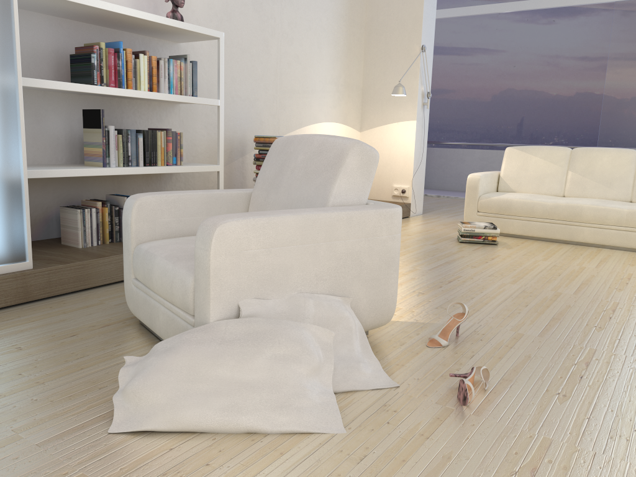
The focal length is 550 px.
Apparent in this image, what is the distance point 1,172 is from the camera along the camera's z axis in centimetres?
253

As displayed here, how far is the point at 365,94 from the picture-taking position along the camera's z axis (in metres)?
6.44

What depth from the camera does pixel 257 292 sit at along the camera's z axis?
188 cm

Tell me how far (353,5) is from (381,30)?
0.43 metres

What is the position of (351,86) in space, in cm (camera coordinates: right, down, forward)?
(38, -173, 626)

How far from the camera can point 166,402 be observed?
1.57 meters

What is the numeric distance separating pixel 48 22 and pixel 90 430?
2.71 metres

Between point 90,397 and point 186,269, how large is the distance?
512 millimetres

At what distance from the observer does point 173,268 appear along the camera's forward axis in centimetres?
202

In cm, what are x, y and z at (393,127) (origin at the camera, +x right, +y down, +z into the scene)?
(86, -127, 630)

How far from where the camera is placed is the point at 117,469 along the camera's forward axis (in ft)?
4.55

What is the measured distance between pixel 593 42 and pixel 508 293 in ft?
38.8

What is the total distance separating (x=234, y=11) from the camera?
457 cm

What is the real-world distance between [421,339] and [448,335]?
116mm

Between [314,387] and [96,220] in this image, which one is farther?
[96,220]

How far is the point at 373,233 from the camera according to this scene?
2161mm

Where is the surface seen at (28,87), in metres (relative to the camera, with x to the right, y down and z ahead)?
(-1.63, -0.85, 3.09)

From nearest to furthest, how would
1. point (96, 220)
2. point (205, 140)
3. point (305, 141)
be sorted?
point (305, 141) < point (96, 220) < point (205, 140)

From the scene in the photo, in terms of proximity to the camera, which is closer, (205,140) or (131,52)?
(131,52)

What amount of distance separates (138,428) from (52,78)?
2.61 m

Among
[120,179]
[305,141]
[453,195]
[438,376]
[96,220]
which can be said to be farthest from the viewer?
[453,195]

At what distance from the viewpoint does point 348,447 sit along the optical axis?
60.0 inches

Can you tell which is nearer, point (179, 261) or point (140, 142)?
point (179, 261)
